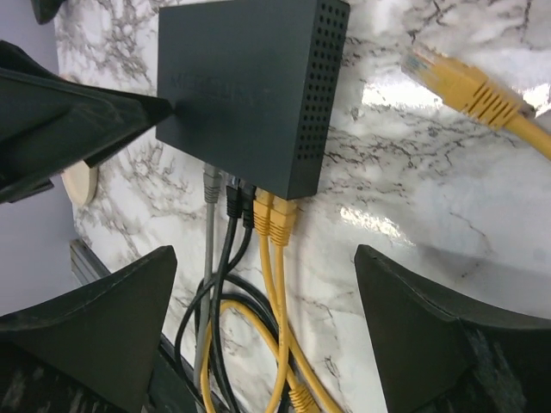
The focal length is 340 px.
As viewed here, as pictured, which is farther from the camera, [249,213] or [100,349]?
[249,213]

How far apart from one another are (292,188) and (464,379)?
0.417 feet

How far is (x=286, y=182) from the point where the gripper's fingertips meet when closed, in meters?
0.04

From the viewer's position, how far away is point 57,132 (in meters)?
0.17

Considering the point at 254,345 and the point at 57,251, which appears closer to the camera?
the point at 254,345

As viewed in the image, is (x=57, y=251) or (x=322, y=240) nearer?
(x=322, y=240)

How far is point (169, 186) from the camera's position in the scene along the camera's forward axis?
333 millimetres

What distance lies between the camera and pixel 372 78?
0.16 metres

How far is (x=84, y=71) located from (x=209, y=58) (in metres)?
0.36

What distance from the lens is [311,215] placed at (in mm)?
203

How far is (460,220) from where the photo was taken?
0.466 ft

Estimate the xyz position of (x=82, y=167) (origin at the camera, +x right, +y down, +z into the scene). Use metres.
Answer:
(-0.299, -0.063, 0.513)

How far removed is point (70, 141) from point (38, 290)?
2.195ft

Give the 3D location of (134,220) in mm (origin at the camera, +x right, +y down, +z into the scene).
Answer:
(-177, 15, 417)

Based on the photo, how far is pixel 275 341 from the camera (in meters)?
0.23

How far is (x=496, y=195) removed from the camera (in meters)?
0.13

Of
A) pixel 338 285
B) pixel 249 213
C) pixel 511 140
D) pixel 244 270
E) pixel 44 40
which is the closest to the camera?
pixel 511 140

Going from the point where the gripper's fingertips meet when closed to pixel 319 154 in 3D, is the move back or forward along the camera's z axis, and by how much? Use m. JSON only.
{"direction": "forward", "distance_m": 0.037}

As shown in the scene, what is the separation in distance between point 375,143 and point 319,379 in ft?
0.50

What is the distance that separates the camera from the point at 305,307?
21.8 centimetres

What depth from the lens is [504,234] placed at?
0.13 meters

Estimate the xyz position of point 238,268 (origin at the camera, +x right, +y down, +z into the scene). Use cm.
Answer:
(-3.1, 4.7, 26.7)

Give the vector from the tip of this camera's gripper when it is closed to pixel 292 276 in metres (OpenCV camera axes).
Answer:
(0.016, 0.025, 0.074)

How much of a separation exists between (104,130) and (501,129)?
18.1cm

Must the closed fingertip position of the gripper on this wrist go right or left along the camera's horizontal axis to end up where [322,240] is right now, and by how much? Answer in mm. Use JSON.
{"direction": "right", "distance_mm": 32}

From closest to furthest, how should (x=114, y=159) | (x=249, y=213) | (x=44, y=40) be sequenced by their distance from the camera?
(x=249, y=213) → (x=114, y=159) → (x=44, y=40)

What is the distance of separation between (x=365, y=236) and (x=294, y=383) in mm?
116
